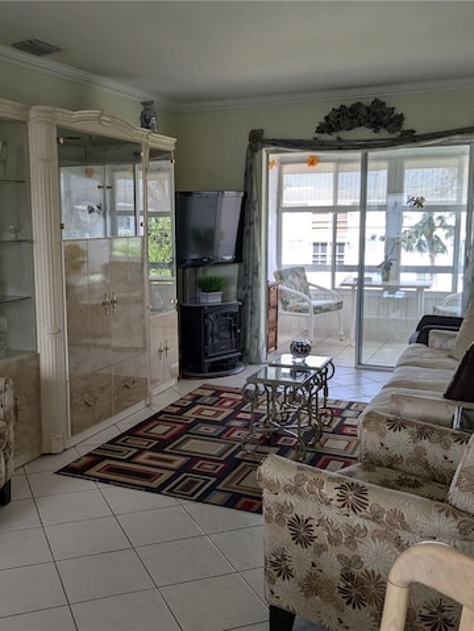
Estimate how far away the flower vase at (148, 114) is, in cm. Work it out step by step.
Opposite edges: (149, 100), (149, 130)
Physical size ≈ 25.8 cm
Size in the image = 130 - 100 = 30 px
Focal length ≈ 650 px
Distance from the camera = focal length · physical size / size in the image = 650 · 25.8 / 30 = 559.0 cm
